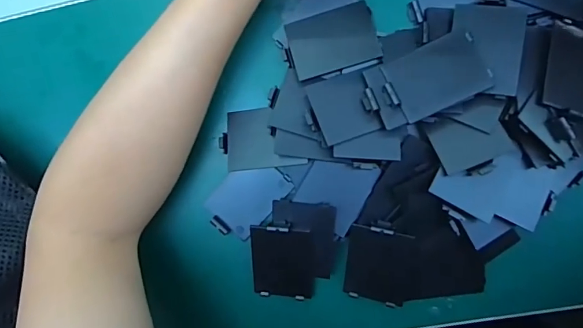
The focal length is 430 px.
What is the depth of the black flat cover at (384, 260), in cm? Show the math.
Endpoints: (377, 224), (377, 301)
Real span ≈ 5.6 cm
Span in the image = 301 − 224 = 77 px
Distance from the camera = focal length × real span ÷ span in the image = 430 × 5.6 ÷ 77 = 31.3 cm
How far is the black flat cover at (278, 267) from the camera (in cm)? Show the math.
Endpoints: (290, 228), (290, 297)
Real span ≈ 5.1 cm
Span in the image = 297 − 228 = 69 px
Distance from the camera = focal length × real span ÷ span in the image = 430 × 5.1 ÷ 69 = 31.8 cm
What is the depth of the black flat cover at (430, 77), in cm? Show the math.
Endpoints: (397, 97), (480, 56)
Real span ≈ 6.1 cm
Span in the image = √((480 − 397)² + (97 − 56)²) = 93 px
Distance from the camera = focal length × real span ÷ span in the image = 430 × 6.1 ÷ 93 = 28.2 cm
